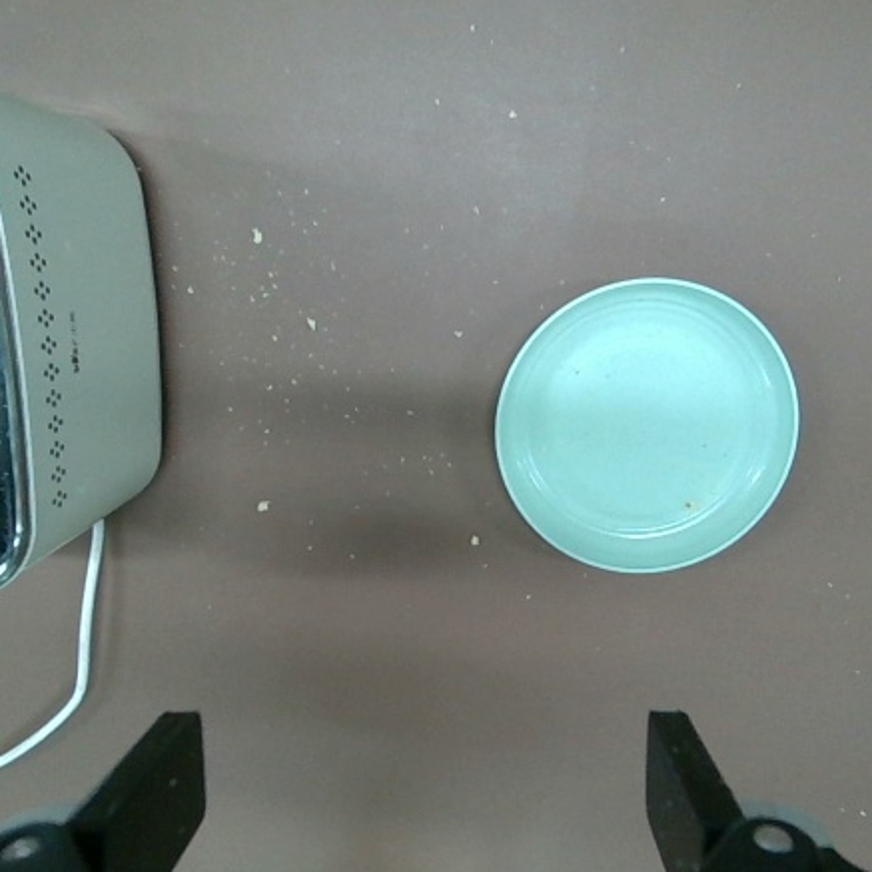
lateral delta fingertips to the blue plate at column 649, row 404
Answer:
12.7 centimeters right
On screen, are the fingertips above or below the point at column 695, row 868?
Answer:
above
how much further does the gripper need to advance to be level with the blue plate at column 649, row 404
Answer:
36.2 centimeters
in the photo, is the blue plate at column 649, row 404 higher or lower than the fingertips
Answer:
higher
